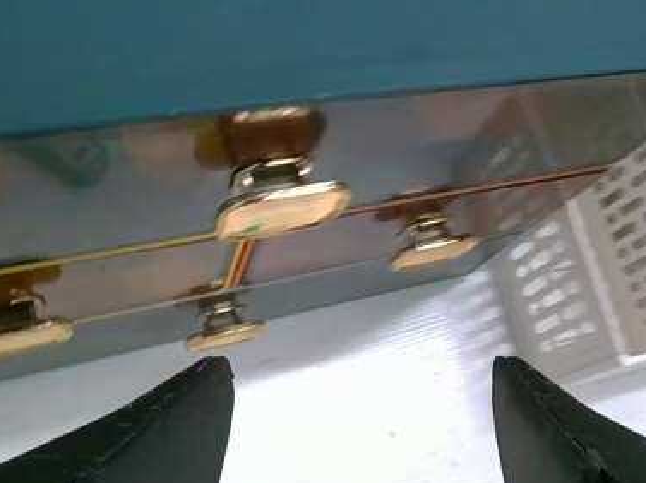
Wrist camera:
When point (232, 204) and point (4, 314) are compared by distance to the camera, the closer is point (232, 204).
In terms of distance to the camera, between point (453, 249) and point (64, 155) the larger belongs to point (453, 249).
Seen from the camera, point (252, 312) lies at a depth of thirty-five centimetres.
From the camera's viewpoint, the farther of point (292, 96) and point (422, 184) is point (422, 184).
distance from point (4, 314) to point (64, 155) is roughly ten centimetres
